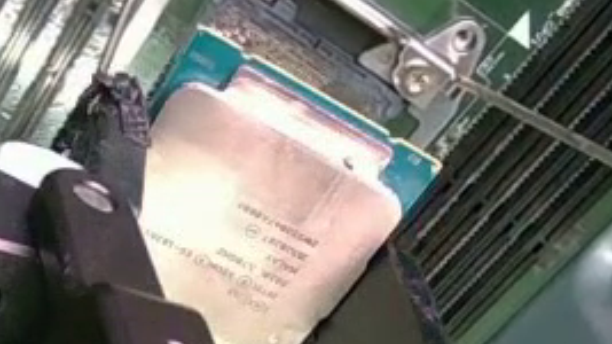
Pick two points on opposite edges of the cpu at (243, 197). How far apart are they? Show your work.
True size ≈ 4.4 cm
Endpoints: (151, 131), (358, 279)
Apparent size = √((358 - 151)² + (279 - 131)²) = 254 px
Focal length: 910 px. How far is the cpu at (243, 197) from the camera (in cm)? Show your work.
Depth = focal length · true size / apparent size = 910 · 4.4 / 254 = 15.8 cm
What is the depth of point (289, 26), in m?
0.20
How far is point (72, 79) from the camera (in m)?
0.21
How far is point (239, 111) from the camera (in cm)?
14.6
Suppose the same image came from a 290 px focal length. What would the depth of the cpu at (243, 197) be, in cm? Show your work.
Depth = focal length · true size / apparent size = 290 · 4.4 / 254 = 5.0 cm
